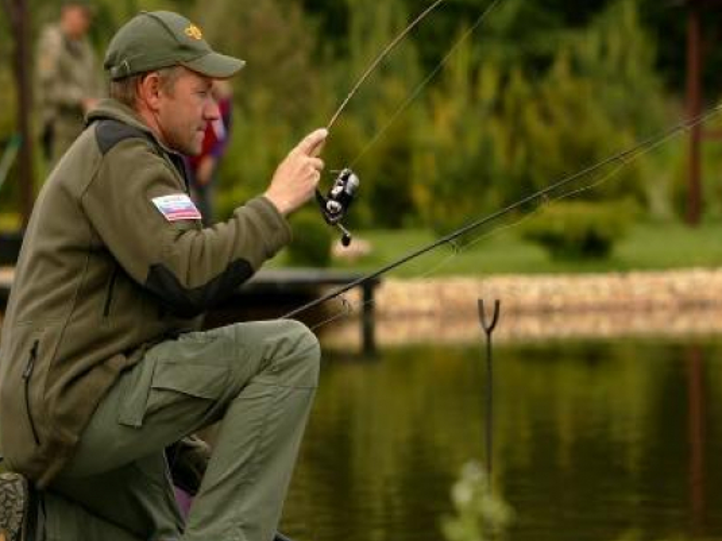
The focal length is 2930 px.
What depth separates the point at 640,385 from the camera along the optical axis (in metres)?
15.2

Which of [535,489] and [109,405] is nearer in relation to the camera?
[109,405]

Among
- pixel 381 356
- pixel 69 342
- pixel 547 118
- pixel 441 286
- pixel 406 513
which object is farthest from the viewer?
pixel 547 118

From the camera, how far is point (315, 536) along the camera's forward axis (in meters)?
9.78

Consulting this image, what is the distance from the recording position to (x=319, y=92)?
103 feet

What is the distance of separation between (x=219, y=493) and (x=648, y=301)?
50.7 feet

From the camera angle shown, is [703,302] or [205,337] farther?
[703,302]

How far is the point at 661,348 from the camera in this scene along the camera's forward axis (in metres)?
17.6

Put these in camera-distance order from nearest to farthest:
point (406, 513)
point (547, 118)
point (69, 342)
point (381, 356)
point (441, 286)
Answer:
point (69, 342) < point (406, 513) < point (381, 356) < point (441, 286) < point (547, 118)

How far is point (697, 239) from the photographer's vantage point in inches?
1006

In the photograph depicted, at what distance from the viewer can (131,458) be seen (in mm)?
5906

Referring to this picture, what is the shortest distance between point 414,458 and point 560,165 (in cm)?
1784

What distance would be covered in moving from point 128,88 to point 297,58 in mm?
25756

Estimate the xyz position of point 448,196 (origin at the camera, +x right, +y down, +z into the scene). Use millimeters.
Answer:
(809, -684, 27032)

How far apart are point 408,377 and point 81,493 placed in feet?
32.1

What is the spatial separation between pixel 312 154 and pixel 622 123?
87.3 feet

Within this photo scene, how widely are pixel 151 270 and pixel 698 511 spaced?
192 inches

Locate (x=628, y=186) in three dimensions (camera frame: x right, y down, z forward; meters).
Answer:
(2.70, -0.85, 29.59)

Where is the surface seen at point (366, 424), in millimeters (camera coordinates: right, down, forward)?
(25, 705, 13452)

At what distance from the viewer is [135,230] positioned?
5.79 metres

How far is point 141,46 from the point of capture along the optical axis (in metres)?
6.02

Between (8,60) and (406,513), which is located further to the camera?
(8,60)

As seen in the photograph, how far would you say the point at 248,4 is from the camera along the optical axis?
32809 millimetres
